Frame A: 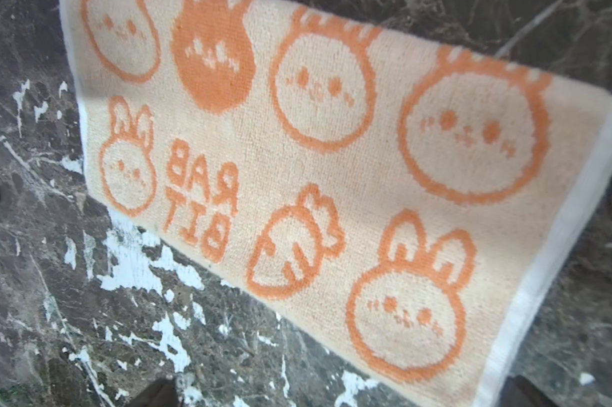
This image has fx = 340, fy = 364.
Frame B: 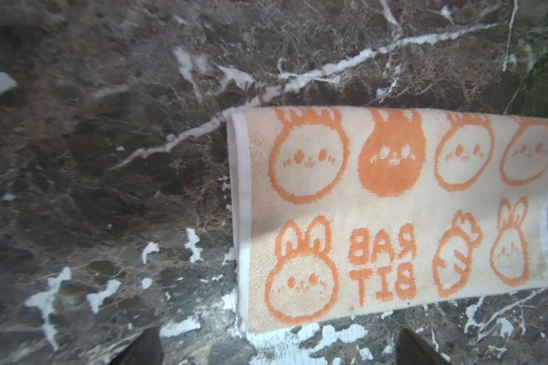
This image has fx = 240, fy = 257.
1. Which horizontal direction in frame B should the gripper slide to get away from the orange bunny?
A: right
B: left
B
